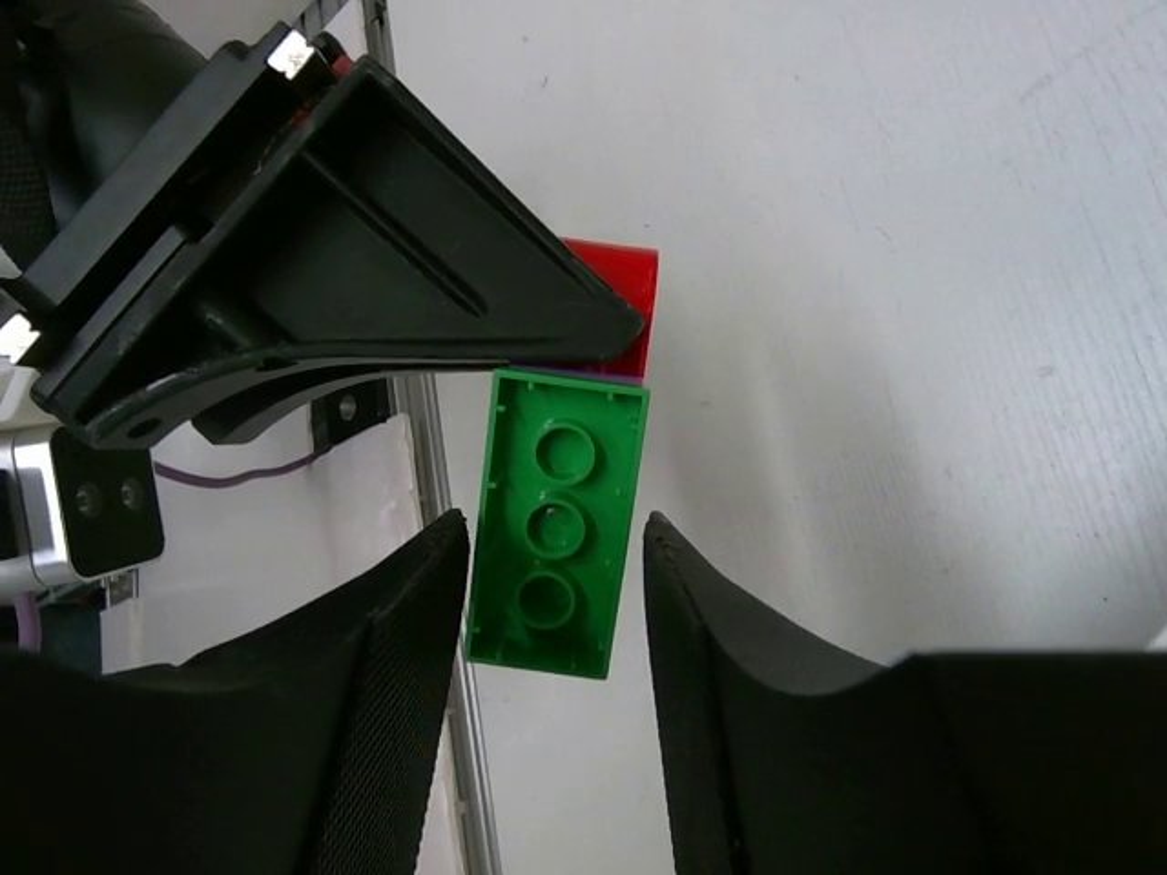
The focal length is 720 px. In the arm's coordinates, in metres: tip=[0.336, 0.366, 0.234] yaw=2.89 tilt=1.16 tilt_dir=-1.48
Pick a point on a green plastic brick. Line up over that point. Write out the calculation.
Green plastic brick: at (566, 442)
Spot straight below the gripper: (553, 527)
Error right in the picture ≈ 0.006 m
Error up in the picture ≈ 0.018 m
Picture right, in the arm's axes = (cos(yaw), sin(yaw)) = (cos(2.89), sin(2.89)) = (-0.969, 0.249)
Picture up, in the arm's axes = (-sin(yaw), cos(yaw)) = (-0.249, -0.969)
Move = error right · picture right + error up · picture up = 0.006 · (-0.969, 0.249) + 0.018 · (-0.249, -0.969) = (-0.010, -0.016) m
Goal = tip + move = (0.336, 0.366) + (-0.010, -0.016) = (0.326, 0.350) m
Length of the move = √((-0.010)² + (-0.016)²) = 0.019 m
Lined up to begin with (within 0.02 m)? 0.019 < 0.02, so yes
